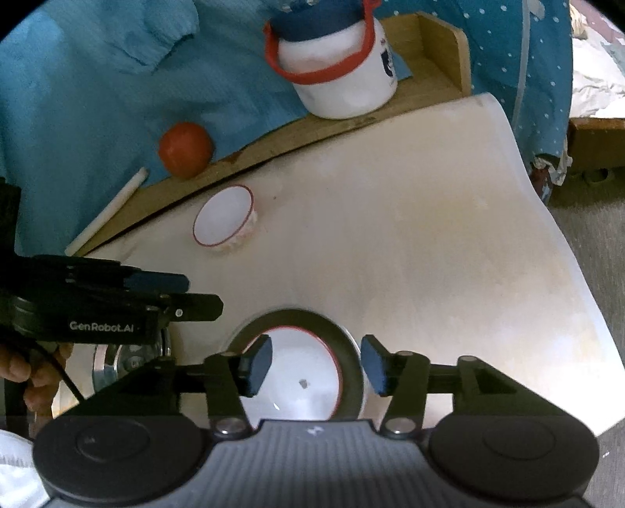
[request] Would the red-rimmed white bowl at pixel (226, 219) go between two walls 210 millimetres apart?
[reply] yes
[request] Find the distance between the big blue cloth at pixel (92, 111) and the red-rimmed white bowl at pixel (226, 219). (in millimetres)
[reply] 276 millimetres
